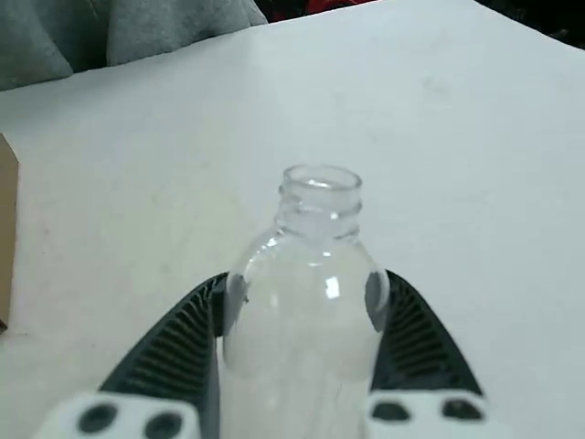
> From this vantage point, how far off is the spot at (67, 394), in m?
0.205
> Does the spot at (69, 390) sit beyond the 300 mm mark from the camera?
no
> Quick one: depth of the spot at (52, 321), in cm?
23.2
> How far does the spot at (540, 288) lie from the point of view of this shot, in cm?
24.4
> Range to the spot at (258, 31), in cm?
47.4
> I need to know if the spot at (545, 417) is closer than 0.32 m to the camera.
yes
